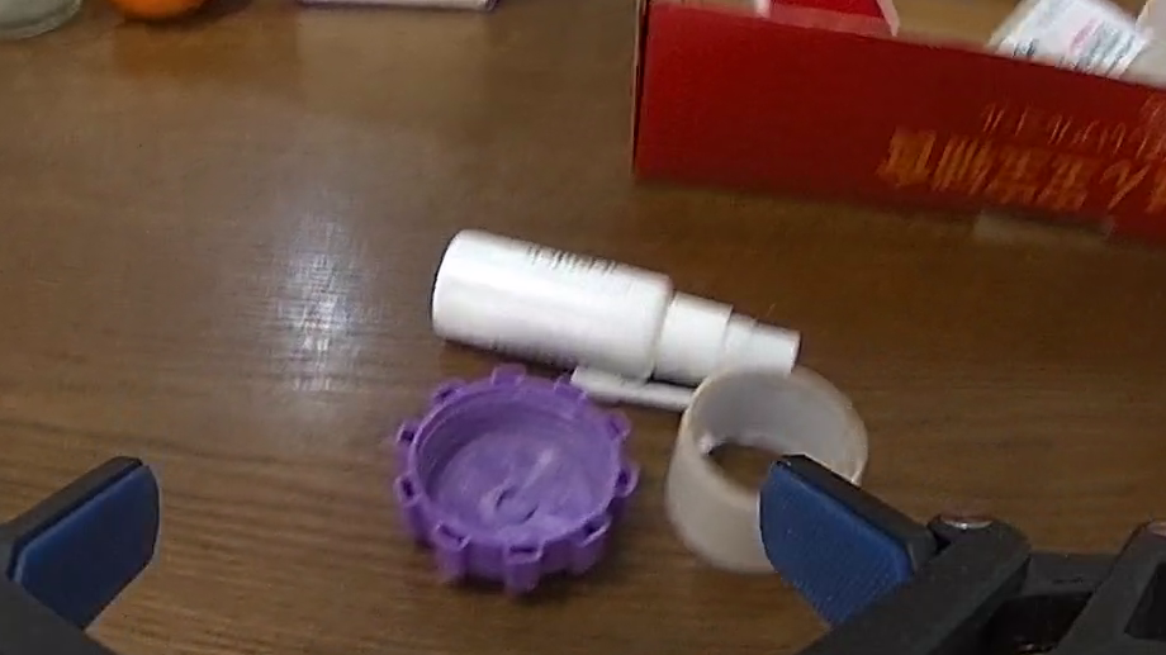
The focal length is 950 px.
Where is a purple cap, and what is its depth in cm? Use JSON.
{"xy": [518, 482], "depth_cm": 20.7}
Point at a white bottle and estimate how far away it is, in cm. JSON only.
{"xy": [518, 298], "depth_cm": 24.3}
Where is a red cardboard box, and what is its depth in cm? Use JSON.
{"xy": [815, 104], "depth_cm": 29.2}
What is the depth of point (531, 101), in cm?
37.1
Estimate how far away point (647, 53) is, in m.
0.296
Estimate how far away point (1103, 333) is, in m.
0.261
